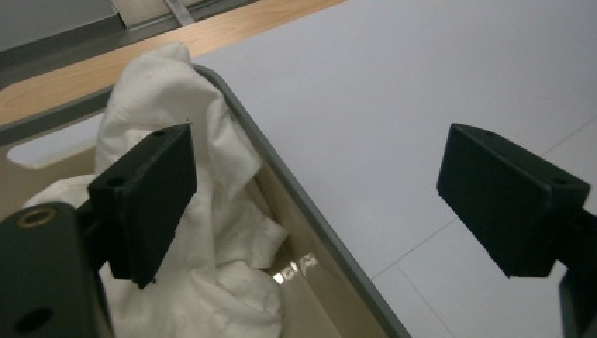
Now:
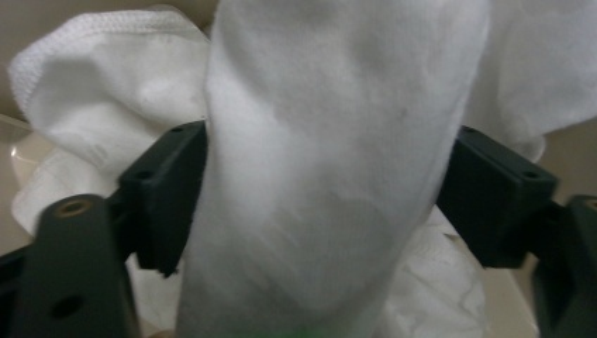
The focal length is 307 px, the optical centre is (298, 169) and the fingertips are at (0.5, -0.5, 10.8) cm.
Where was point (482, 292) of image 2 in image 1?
[277, 298]
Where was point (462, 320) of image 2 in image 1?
[263, 317]
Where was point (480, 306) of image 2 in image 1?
[276, 308]
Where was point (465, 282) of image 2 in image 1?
[262, 292]
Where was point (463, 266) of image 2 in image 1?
[259, 282]
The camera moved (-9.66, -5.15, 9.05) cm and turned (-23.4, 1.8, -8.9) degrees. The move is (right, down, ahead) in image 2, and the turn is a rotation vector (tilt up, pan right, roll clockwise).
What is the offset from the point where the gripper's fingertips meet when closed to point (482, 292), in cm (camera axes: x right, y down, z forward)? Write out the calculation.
Same point in image 1: (277, 298)
Lens distortion: small
With the camera's turn undone = (277, 298) rotated by (23.4, -1.8, 8.9) degrees = (260, 161)
Shift in x = 260 - 482 = -222 px
Pixels from centre = 260 - 298 = -38 px
Depth = (focal length × move right - pixels from centre × move ahead) / shift = (307 × (-9.66) - (-38) × 9.05) / (-222) = (-2965.62 - (-343.9)) / (-222) = -2621.72 / (-222) = 11.8 cm
Right of the camera = (x - centre x) × depth / focal length = (482 - 298) × 11.8 / 307 = 7.1 cm
Down from the camera = (y - centre y) × depth / focal length = (292 - 169) × 11.8 / 307 = 4.7 cm
Offset = (right, down, depth) - fingertips = (7.1, 4.7, 11.8) - (0.5, -0.5, 10.8) = (6.6, 5.2, 1.0) cm
Is that point where the fingertips would close? no
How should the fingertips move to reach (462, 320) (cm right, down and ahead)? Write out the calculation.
Same point in image 1: (263, 317)
Lens distortion: small
With the camera's turn undone = (263, 317) rotated by (23.4, -1.8, 8.9) degrees = (246, 175)
Shift in x = 246 - 462 = -216 px
Pixels from centre = 246 - 298 = -52 px
Depth = (focal length × move right - pixels from centre × move ahead) / shift = (307 × (-9.66) - (-52) × 9.05) / (-216) = (-2965.62 - (-470.6)) / (-216) = -2495.02 / (-216) = 11.6 cm
Right of the camera = (x - centre x) × depth / focal length = (462 - 298) × 11.6 / 307 = 6.2 cm
Down from the camera = (y - centre y) × depth / focal length = (320 - 169) × 11.6 / 307 = 5.7 cm
Offset = (right, down, depth) - fingertips = (6.2, 5.7, 11.6) - (0.5, -0.5, 10.8) = (5.7, 6.2, 0.8) cm
Is that point where the fingertips would close? no
